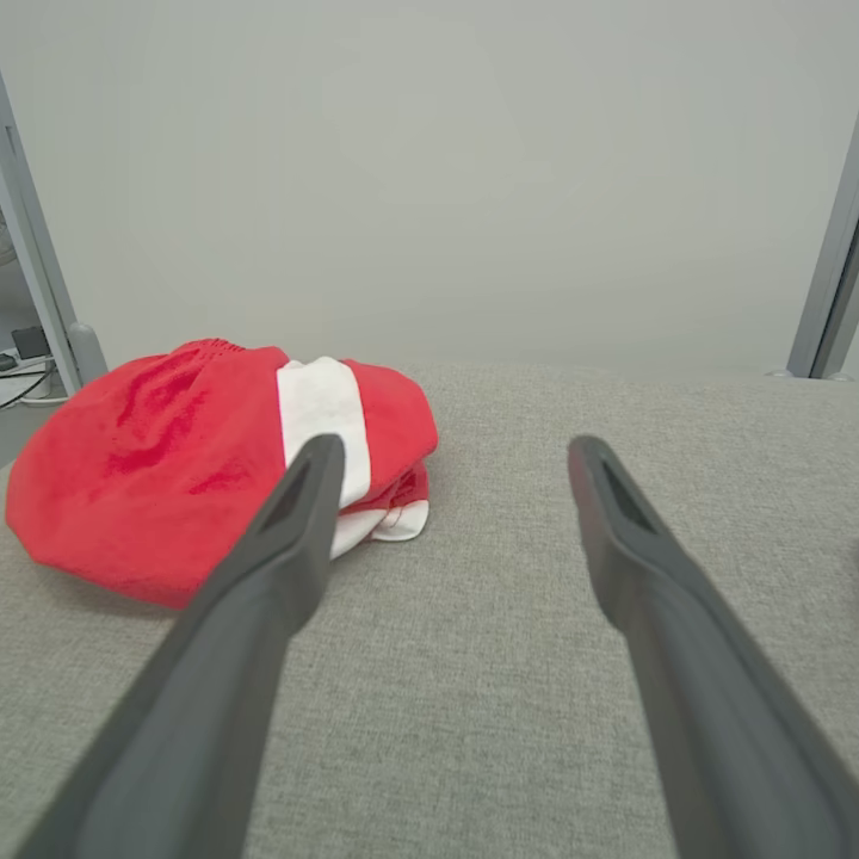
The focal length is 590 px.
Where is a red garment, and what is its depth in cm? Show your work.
Position in the image: (148, 469)
Opposite edges: (10, 526), (426, 403)
Apparent span = sqrt((426 - 10)^2 + (526 - 403)^2) = 434 px
Real span: about 18.2 cm
Distance = focal length * real span / apparent span = 590 * 18.2 / 434 = 24.7 cm
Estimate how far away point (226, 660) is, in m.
0.065
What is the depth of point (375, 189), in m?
0.674
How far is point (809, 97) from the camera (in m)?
0.561
